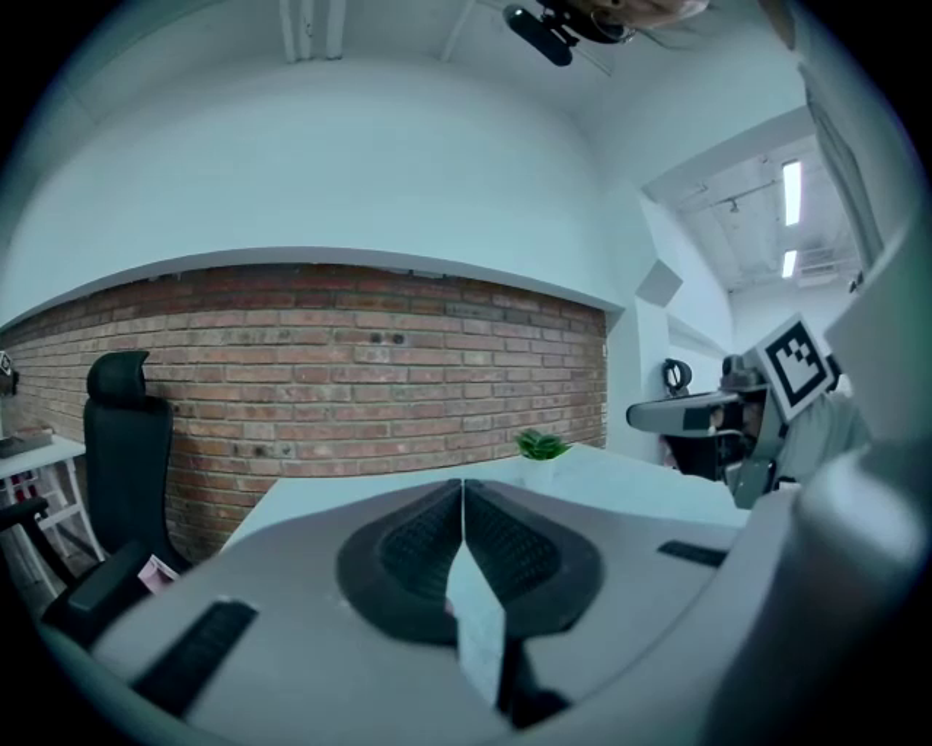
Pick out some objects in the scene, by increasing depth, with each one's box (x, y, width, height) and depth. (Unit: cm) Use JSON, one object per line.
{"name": "green potted plant", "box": [516, 430, 55, 61], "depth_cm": 54.9}
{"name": "white desk", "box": [226, 444, 524, 102], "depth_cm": 60.6}

